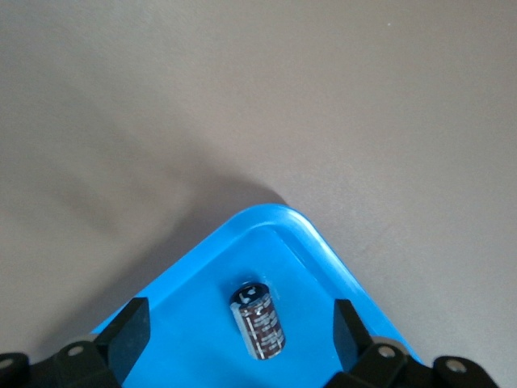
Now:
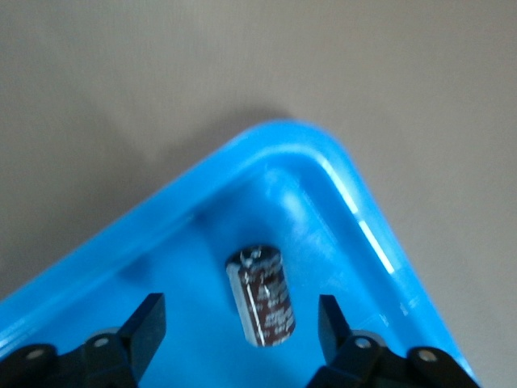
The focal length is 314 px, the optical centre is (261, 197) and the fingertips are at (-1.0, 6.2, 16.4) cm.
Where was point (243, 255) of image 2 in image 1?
[242, 294]
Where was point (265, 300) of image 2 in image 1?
[260, 326]
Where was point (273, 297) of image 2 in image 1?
[266, 324]
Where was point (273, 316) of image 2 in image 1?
[267, 338]
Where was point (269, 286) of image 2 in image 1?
[262, 316]
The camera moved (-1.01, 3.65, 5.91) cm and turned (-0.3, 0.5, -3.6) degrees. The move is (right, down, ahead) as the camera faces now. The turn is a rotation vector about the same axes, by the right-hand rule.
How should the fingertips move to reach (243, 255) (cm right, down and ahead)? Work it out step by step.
In image 1: (242, 294)
Lens distortion: small
With the camera's turn undone = (242, 294) rotated by (0.3, -0.5, 3.6) degrees = (233, 291)
Parallax in y = 291 − 255 = 36 px
Pixels from centre = 291 − 197 = 94 px
Depth = (focal length × move down − pixels from centre × move ahead) / parallax = (314 × 3.65 − 94 × 5.91) / 36 = (1146.1 − 555.54) / 36 = 590.56 / 36 = 16.4 cm
Right of the camera = (x − centre x) × depth / focal length = (243 − 261) × 16.4 / 314 = -0.9 cm
Down from the camera = (y − centre y) × depth / focal length = (255 − 197) × 16.4 / 314 = 3.0 cm
Offset = (right, down, depth) − fingertips = (-0.9, 3.0, 16.4) − (-1.0, 6.2, 16.4) = (0.1, -3.2, 0.0) cm
Would closing now pinch that exact spot? no
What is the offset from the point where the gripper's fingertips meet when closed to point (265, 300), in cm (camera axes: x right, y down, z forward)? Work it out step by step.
In image 1: (260, 326)
Lens distortion: small
With the camera's turn undone = (260, 326) rotated by (0.3, -0.5, 3.6) degrees = (249, 324)
Parallax in y = 324 − 300 = 24 px
Pixels from centre = 324 − 197 = 127 px
Depth = (focal length × move down − pixels from centre × move ahead) / parallax = (314 × 3.65 − 127 × 5.91) / 24 = (1146.1 − 750.57) / 24 = 395.53 / 24 = 16.5 cm
Right of the camera = (x − centre x) × depth / focal length = (265 − 261) × 16.5 / 314 = 0.2 cm
Down from the camera = (y − centre y) × depth / focal length = (300 − 197) × 16.5 / 314 = 5.4 cm
Offset = (right, down, depth) − fingertips = (0.2, 5.4, 16.5) − (-1.0, 6.2, 16.4) = (1.2, -0.8, 0.1) cm
Would closing now pinch that exact spot? yes
